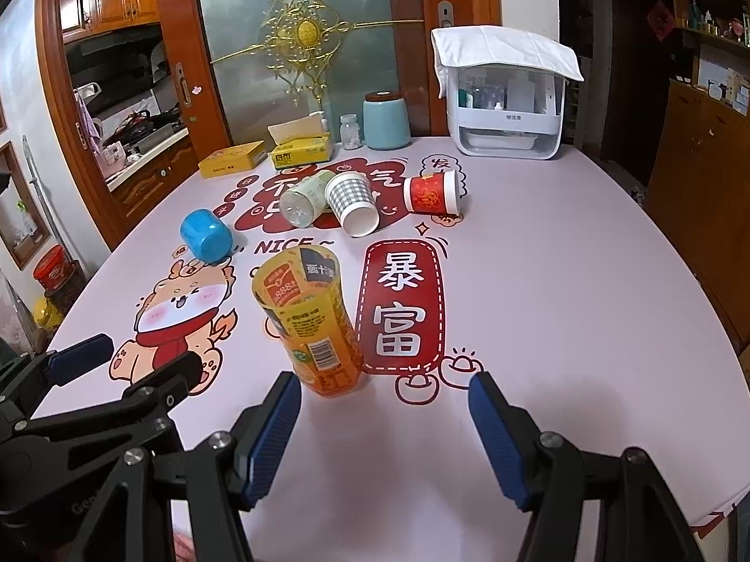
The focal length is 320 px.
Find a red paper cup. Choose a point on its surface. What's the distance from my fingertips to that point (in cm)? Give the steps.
Where the fingertips would meet: pixel (387, 380), depth: about 12.9 cm
Red paper cup: pixel (433, 193), depth: about 43.1 cm
Ahead = object depth - fingertip depth = 43.1 - 12.9 = 30.2 cm
Right of the fingertips: about 6.9 cm
Down from the fingertips: about -17.9 cm
Total distance = sqrt(ahead^2 + right^2 + down^2) = sqrt(30.2^2 + 6.9^2 + (-17.9)^2) = 35.8 cm
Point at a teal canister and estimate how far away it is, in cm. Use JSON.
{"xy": [384, 108], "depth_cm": 62.2}
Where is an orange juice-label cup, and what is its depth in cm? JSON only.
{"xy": [295, 286], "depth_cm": 24.9}
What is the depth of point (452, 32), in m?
0.451
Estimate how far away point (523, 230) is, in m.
0.430
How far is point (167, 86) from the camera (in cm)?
158.4
